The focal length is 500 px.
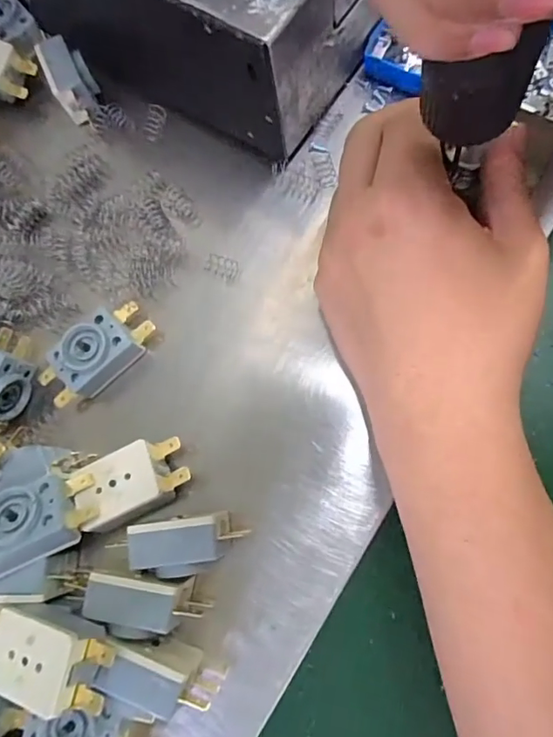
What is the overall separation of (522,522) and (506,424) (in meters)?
0.033

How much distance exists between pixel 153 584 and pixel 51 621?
0.037 meters

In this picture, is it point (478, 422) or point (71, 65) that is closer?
point (478, 422)

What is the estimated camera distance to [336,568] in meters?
0.218

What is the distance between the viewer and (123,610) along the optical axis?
7.93 inches

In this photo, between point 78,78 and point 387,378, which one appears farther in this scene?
point 78,78

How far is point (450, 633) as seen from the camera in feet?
0.603

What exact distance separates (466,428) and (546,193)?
15.3cm

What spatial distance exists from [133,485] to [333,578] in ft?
0.309

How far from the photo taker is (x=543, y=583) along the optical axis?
0.163 m

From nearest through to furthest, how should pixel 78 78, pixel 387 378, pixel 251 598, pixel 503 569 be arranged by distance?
pixel 503 569 < pixel 387 378 < pixel 251 598 < pixel 78 78

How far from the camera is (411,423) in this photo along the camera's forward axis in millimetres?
181

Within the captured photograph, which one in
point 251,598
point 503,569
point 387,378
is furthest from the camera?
point 251,598

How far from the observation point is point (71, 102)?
0.890 ft

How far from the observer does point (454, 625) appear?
0.592 ft

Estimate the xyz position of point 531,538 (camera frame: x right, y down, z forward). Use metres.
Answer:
(0.086, 0.057, 0.167)

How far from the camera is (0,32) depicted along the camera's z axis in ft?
0.950

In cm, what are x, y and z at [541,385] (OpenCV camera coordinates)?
(13.0, 0.8, 24.2)

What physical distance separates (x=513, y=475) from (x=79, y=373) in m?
0.189

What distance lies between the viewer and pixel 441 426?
0.575 ft

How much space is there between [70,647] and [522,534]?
0.530 feet

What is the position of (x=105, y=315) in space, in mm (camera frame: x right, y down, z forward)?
(-82, -26, 242)

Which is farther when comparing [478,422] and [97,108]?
[97,108]
